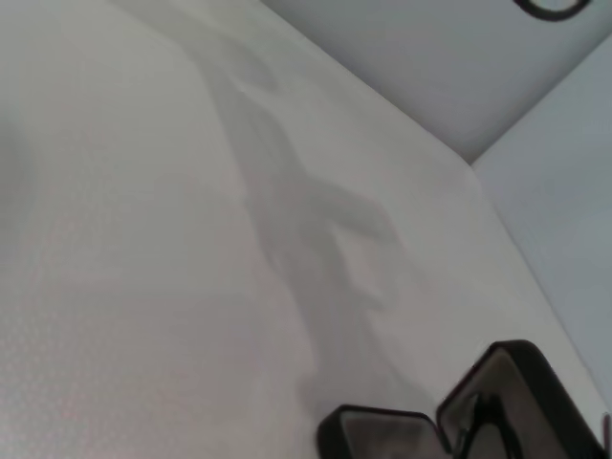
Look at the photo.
the open case at (497,403) observed depth - 21.1 centimetres
camera depth of the spot at (266,364) - 22.0 centimetres
the spot at (301,42) depth value - 53.5 centimetres
lens-to-spot at (555,152) distance - 59.6 centimetres
estimated depth of the spot at (304,338) - 24.7 centimetres
camera depth of the spot at (505,403) - 20.7 centimetres
